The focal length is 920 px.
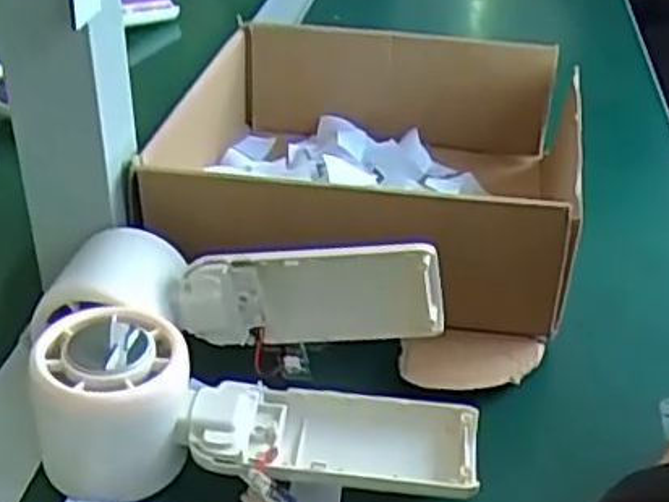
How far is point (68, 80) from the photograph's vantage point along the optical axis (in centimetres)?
38.3

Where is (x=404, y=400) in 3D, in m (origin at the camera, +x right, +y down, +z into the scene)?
(0.027, 0.059, 0.359)

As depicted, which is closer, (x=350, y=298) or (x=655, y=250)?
(x=350, y=298)

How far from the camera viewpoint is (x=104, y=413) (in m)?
0.320

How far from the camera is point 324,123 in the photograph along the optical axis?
58.8 centimetres

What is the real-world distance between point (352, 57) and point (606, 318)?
0.810 ft

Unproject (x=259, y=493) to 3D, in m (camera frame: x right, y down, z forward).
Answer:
(-0.025, 0.080, 0.304)

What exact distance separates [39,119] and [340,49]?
9.36 inches

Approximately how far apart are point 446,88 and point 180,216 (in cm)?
24.5

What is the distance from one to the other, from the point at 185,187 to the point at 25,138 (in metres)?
0.071

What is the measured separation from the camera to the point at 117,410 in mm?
320

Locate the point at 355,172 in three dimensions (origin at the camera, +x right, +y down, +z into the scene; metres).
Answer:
(0.012, -0.046, 0.538)

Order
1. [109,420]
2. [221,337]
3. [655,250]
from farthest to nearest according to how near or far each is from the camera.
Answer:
[655,250] → [221,337] → [109,420]

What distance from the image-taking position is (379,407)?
1.181 ft

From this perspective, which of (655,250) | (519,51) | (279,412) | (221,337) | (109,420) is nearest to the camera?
(109,420)

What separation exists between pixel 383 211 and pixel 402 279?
0.150 ft

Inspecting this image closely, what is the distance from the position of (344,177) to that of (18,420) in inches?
9.36

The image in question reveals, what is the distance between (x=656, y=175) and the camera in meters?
0.590

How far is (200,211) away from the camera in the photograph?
420mm

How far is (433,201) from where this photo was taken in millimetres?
400

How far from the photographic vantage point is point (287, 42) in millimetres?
587

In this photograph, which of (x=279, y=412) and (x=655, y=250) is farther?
(x=655, y=250)

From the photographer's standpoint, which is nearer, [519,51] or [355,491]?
[355,491]
